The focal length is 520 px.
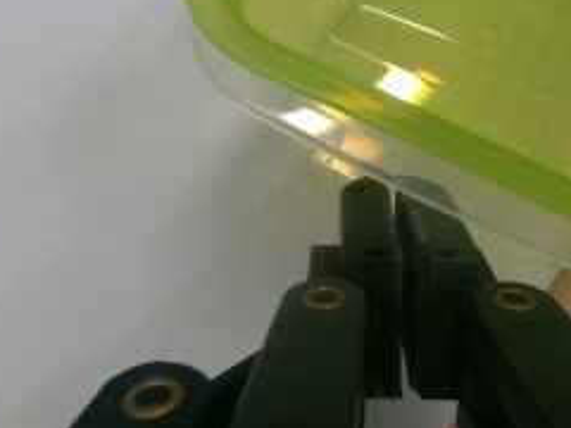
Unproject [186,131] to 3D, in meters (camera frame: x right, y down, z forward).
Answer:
(-0.025, -0.021, 0.140)

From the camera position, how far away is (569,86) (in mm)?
149

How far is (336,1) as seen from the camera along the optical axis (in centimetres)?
15.8

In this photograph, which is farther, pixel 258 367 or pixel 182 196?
pixel 182 196

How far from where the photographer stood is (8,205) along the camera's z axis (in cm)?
13.1

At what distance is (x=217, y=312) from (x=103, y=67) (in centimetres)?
7.5

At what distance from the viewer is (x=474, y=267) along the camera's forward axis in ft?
0.260

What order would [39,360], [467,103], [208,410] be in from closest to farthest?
[208,410]
[39,360]
[467,103]

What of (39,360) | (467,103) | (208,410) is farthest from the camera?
(467,103)

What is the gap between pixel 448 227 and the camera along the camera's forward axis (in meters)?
0.092

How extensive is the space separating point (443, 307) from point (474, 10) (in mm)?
119

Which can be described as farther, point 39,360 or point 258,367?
point 39,360

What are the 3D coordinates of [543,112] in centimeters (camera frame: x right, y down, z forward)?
(7.5, -3.0, 14.3)

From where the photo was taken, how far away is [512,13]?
160mm

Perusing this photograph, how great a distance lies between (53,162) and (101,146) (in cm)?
1.2

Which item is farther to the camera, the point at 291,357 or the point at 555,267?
the point at 555,267

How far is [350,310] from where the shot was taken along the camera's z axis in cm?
7.3

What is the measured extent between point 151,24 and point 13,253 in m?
0.072

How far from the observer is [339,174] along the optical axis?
0.412ft

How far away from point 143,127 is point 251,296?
0.053 metres

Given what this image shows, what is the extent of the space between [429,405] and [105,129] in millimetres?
105

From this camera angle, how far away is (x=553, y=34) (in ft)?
0.518

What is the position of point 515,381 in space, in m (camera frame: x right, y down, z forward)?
(0.027, 0.020, 0.058)
